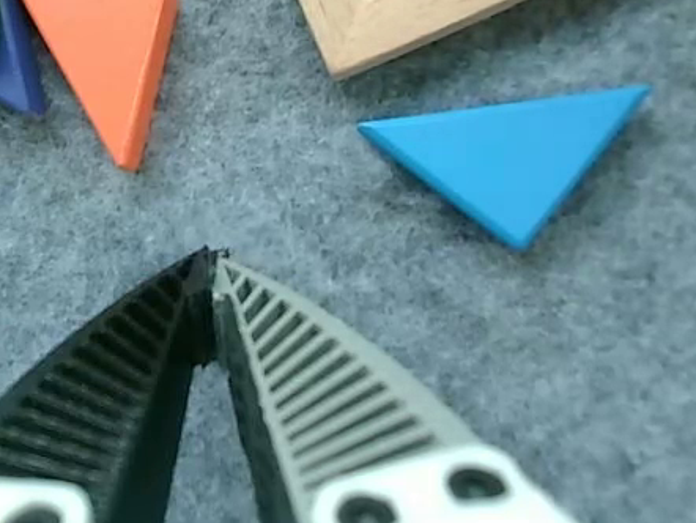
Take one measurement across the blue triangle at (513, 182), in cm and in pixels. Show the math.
Real size ≈ 2.3 cm
Endpoints: (503, 104), (522, 247)
Apparent size = √((522 − 503)² + (247 − 104)²) = 144 px
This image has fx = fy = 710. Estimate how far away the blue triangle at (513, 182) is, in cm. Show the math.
Distance = focal length × real size ÷ apparent size = 710 × 2.3 ÷ 144 = 11.3 cm
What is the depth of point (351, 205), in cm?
12.5
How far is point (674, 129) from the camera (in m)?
0.116
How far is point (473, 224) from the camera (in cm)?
12.1
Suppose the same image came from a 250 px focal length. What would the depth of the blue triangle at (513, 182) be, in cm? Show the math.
Distance = focal length × real size ÷ apparent size = 250 × 2.3 ÷ 144 = 4.0 cm
